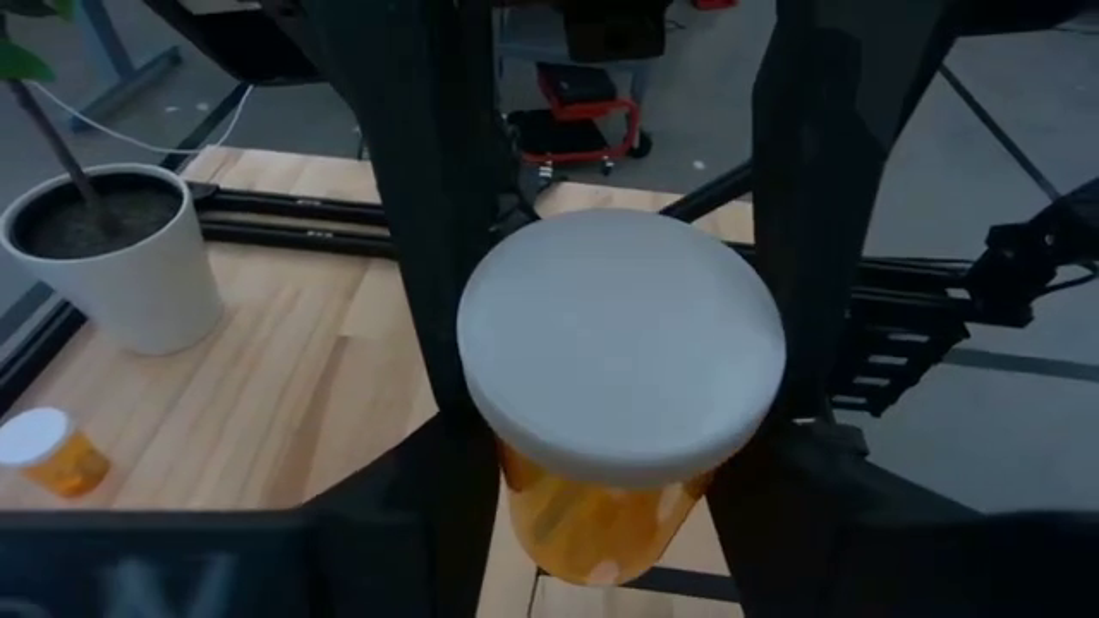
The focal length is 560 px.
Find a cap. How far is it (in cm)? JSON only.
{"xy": [490, 404], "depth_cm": 7.1}
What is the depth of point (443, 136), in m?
0.084
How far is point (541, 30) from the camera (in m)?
2.352
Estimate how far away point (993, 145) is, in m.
2.592
